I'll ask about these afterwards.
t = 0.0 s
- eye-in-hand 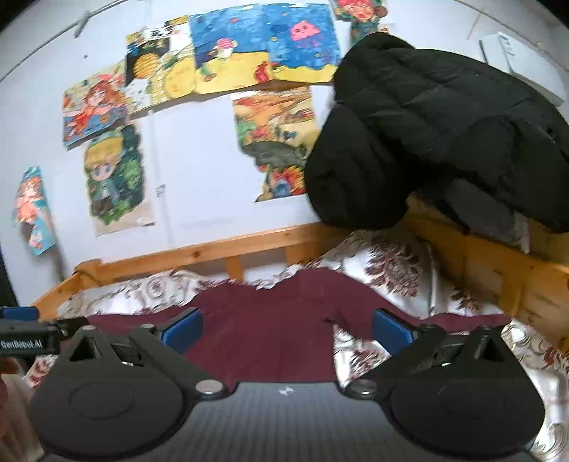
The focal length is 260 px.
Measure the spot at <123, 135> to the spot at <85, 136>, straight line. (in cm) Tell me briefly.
Estimated: 17 centimeters.
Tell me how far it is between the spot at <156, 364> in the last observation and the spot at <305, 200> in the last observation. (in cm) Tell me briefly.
About 82 centimeters apart.
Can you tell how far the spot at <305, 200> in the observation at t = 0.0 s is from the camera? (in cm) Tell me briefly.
Estimated at 86 centimeters.
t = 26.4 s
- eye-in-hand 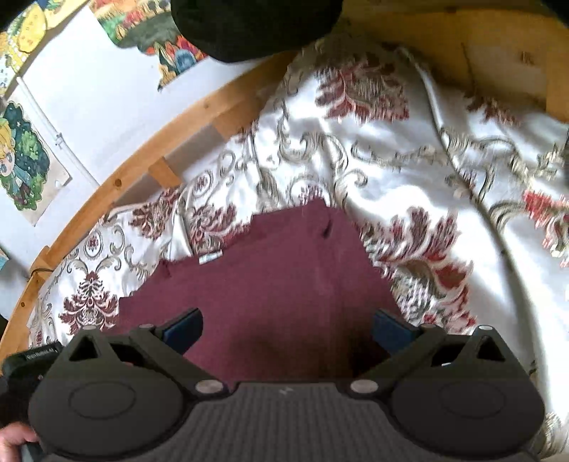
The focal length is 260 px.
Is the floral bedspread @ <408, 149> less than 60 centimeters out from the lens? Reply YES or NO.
YES
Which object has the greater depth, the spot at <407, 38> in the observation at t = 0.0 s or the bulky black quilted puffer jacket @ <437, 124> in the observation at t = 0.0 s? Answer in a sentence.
The spot at <407, 38> in the observation at t = 0.0 s is further away.
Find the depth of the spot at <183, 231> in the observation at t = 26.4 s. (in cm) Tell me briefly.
Depth: 45 centimeters.
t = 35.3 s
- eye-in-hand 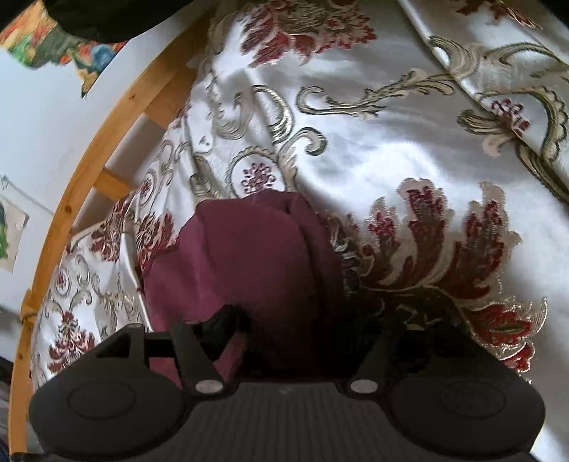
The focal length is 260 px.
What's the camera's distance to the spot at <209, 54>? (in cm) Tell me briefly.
Somewhere near 30 centimeters.
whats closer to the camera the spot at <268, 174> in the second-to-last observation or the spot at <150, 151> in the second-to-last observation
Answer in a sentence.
That would be the spot at <268, 174> in the second-to-last observation.
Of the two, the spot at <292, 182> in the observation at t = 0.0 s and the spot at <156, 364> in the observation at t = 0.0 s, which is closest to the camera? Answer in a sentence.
The spot at <156, 364> in the observation at t = 0.0 s is nearer.
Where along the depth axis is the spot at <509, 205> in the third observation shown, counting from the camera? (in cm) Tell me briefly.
Around 8 centimeters.
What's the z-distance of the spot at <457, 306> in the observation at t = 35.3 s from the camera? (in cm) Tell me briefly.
Somewhere near 10 centimeters.
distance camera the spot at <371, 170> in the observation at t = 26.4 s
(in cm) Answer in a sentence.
The depth is 30 centimeters.
